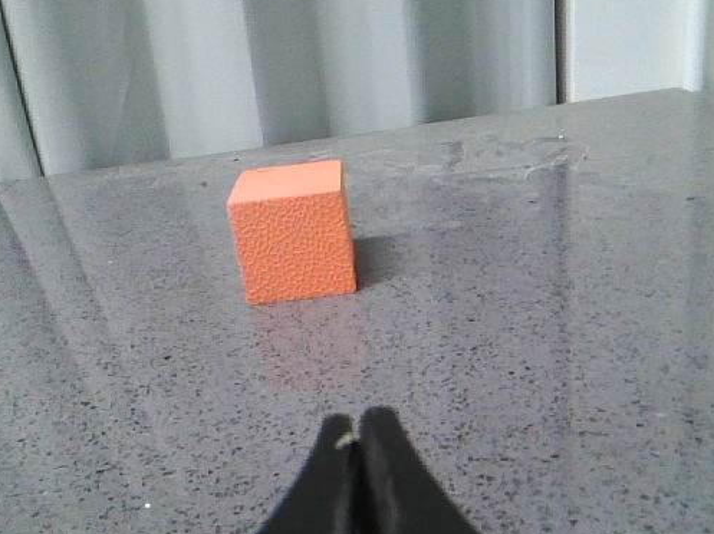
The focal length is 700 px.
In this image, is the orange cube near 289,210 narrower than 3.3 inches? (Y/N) Y
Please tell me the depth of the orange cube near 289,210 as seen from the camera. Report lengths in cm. Approx. 35.2 centimeters
